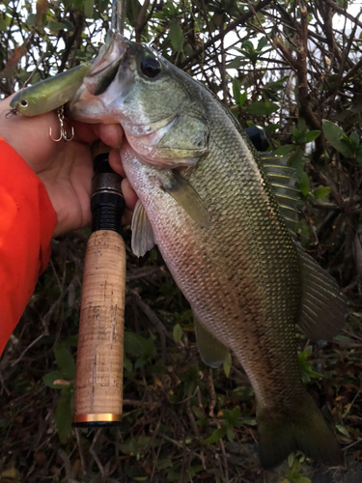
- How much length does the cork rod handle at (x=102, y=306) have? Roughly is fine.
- 16 cm.
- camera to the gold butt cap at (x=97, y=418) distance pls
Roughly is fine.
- 24 cm.
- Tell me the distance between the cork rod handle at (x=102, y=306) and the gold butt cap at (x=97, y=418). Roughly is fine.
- 6 cm.
